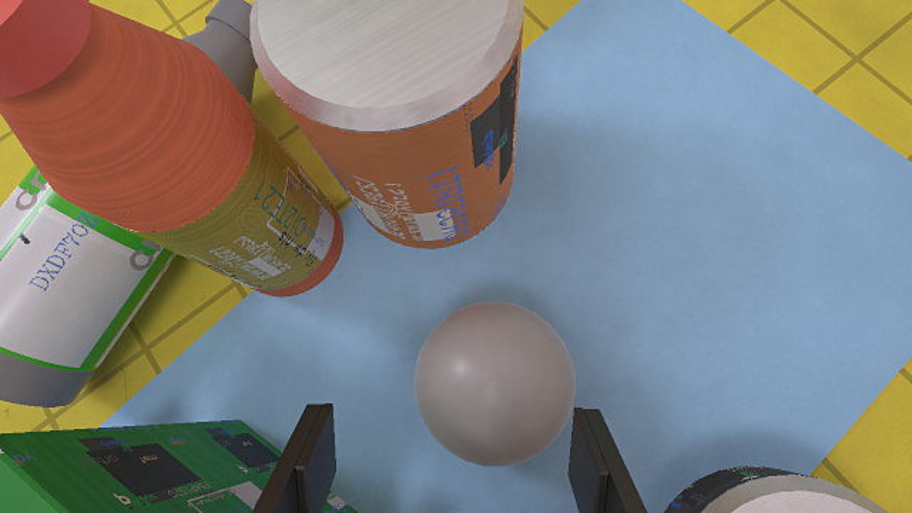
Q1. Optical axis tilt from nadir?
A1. approx. 17 degrees

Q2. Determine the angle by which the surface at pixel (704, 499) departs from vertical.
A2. approx. 1 degree

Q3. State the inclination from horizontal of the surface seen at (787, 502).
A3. approx. 0 degrees

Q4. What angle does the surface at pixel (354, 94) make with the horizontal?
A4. approx. 0 degrees

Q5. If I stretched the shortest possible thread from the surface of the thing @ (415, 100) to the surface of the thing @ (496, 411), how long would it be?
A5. approx. 3.2 cm

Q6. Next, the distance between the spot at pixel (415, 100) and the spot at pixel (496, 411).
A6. approx. 9.3 cm

